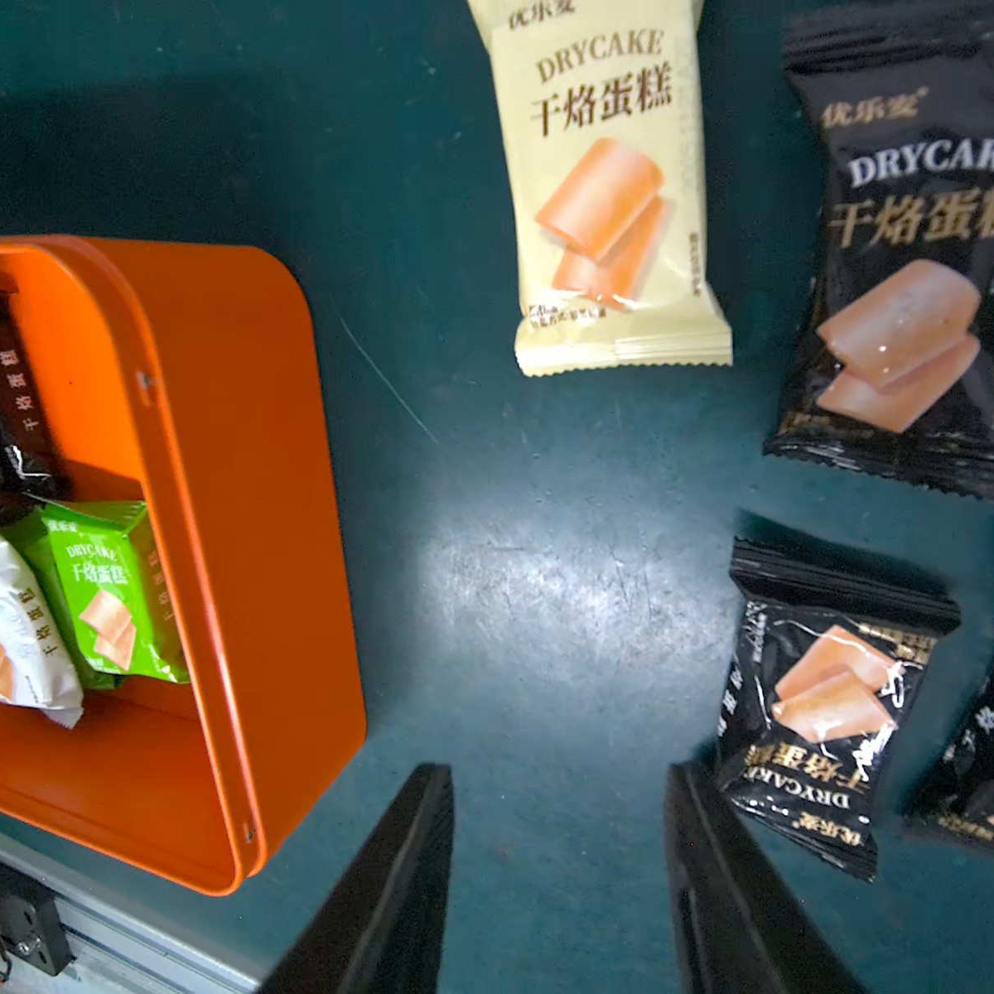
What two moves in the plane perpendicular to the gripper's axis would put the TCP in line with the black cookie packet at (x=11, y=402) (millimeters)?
The in-plane displacement from the gripper axis to the black cookie packet at (x=11, y=402) amounts to 208 mm left and 20 mm up.
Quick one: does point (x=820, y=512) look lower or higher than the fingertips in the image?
In the image, point (x=820, y=512) appears higher than the fingertips.
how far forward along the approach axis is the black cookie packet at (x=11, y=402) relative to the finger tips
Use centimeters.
14.1 cm or so.
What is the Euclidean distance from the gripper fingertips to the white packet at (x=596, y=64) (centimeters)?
About 13.8 cm straight-line.
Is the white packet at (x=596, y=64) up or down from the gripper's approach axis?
In the gripper's frame, pointing straight at the white packet at (x=596, y=64) requires the gripper to move up.
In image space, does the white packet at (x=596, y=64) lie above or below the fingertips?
The white packet at (x=596, y=64) appears above the fingertips in the 2D image.
